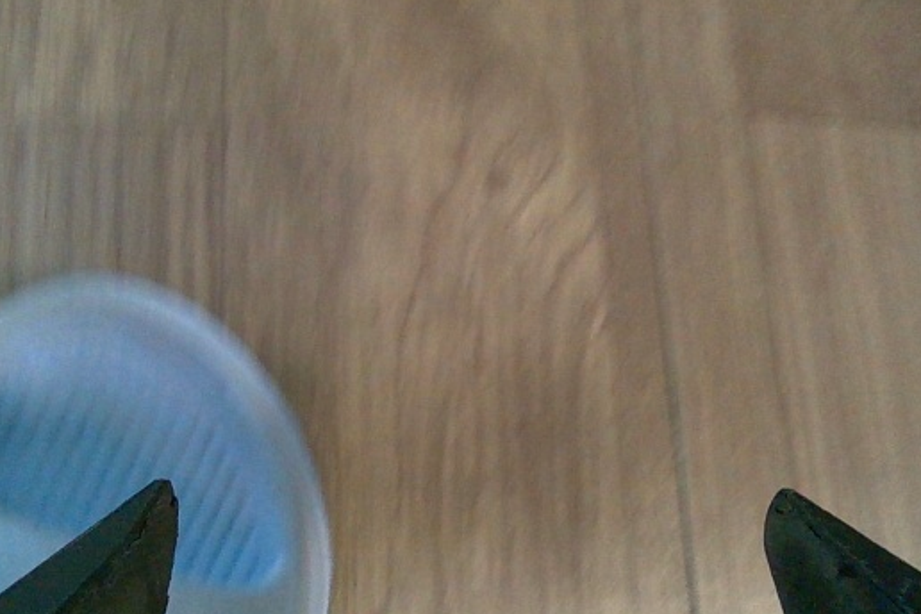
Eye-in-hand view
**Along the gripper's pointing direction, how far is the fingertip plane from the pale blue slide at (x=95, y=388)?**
Still 8.0 centimetres.

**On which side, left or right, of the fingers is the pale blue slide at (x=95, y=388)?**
Left, judging by the image.

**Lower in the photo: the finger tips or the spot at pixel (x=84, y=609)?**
The spot at pixel (x=84, y=609) is lower in the photo.

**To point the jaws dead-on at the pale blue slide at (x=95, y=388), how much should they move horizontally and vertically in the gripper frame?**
You'd move 9.2 centimetres left and 3.3 centimetres down.

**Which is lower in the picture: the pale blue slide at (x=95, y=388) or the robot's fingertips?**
In the picture, the robot's fingertips appear lower than the pale blue slide at (x=95, y=388).

